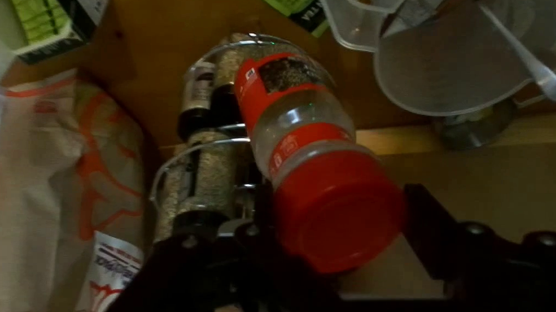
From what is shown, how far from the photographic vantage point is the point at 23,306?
1.044ft

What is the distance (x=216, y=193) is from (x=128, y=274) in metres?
0.173

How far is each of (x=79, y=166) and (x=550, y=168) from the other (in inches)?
21.90

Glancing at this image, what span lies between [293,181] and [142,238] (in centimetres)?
34.0

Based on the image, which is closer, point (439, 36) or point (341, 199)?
point (341, 199)

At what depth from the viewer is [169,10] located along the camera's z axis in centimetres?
40.9

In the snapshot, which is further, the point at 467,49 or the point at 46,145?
the point at 46,145

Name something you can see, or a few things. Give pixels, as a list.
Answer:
- red container [292, 104]

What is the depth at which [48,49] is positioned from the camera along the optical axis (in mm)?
350

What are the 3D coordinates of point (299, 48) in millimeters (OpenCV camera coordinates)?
(23, -115, 428)

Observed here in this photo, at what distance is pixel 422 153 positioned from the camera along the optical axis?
540mm

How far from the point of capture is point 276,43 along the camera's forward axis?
16.21 inches

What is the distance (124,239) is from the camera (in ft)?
1.380

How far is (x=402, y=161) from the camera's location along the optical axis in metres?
0.539

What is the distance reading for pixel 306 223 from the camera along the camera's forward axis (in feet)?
0.493

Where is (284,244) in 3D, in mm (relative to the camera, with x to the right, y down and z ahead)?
(3, 35, 156)

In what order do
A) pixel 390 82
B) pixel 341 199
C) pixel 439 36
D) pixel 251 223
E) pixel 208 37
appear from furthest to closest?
pixel 208 37
pixel 439 36
pixel 390 82
pixel 341 199
pixel 251 223

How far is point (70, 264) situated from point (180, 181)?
5.48 inches
